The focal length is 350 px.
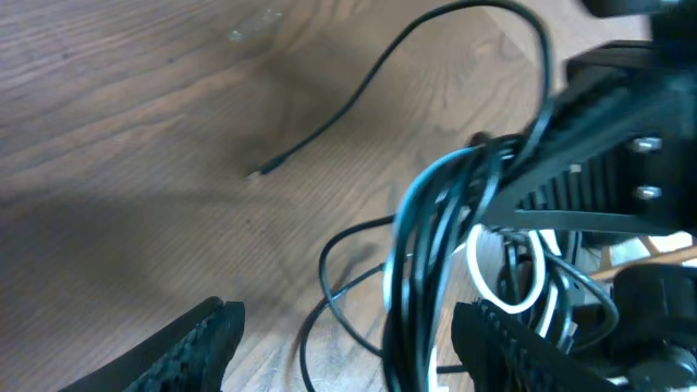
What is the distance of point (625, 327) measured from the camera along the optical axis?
0.284 meters

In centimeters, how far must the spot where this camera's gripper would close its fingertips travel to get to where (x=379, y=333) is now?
22.5

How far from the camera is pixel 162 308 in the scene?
0.752ft

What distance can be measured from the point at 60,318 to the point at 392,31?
1.623ft

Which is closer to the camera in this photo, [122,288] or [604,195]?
[604,195]

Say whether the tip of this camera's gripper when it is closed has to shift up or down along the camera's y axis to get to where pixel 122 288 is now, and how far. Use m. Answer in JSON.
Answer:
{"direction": "down", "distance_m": 0.024}

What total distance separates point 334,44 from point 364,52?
0.044 meters

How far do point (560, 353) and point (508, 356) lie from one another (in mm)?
15

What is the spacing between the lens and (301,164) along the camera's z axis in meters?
0.333

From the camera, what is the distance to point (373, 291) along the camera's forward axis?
1.034 ft

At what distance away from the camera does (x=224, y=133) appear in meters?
0.305

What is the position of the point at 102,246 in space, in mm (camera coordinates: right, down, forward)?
(-161, 32, 226)

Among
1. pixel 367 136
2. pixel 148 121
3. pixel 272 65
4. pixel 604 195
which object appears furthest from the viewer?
pixel 367 136

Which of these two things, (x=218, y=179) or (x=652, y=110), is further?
(x=218, y=179)

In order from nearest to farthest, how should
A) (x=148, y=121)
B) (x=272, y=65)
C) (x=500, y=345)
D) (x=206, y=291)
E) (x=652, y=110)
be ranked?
1. (x=500, y=345)
2. (x=652, y=110)
3. (x=206, y=291)
4. (x=148, y=121)
5. (x=272, y=65)

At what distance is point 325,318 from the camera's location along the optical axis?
0.282 meters

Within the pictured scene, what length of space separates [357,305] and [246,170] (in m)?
0.149

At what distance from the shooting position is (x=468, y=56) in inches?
23.84

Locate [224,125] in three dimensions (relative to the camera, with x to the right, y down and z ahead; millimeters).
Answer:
(-111, -62, 308)

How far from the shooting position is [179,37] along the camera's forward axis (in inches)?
12.64

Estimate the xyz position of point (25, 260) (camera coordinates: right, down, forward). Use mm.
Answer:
(-190, 37, 204)

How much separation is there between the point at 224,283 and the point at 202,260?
0.023 metres

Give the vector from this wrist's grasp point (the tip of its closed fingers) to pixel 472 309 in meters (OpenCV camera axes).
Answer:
(0.035, -0.002, 0.005)

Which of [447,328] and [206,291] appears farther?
[447,328]

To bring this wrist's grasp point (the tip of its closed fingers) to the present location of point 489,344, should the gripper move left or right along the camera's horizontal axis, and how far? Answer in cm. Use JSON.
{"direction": "right", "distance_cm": 3.6}

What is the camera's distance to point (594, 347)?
1.024 feet

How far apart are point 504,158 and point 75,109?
0.939 ft
